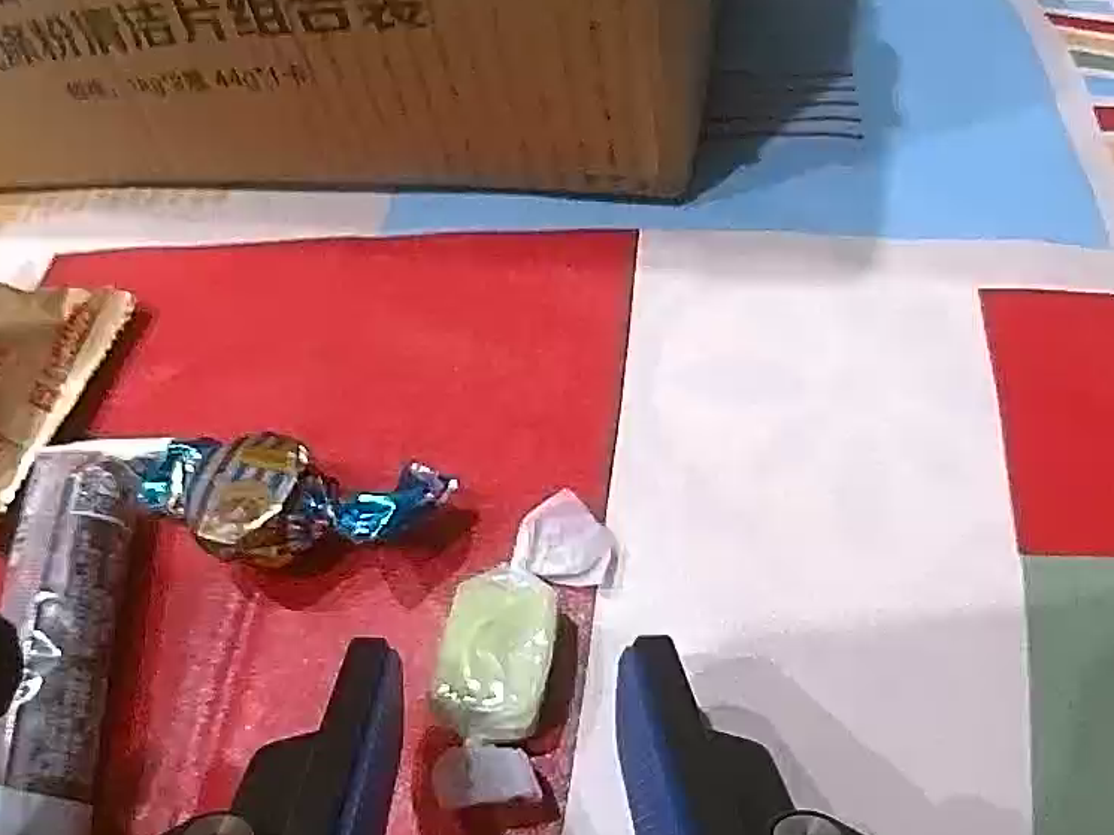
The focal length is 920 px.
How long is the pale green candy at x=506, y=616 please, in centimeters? About 2.8 centimeters
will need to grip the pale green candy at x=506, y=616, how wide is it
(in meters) About 0.017 meters
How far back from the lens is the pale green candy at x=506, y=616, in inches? About 5.5 inches
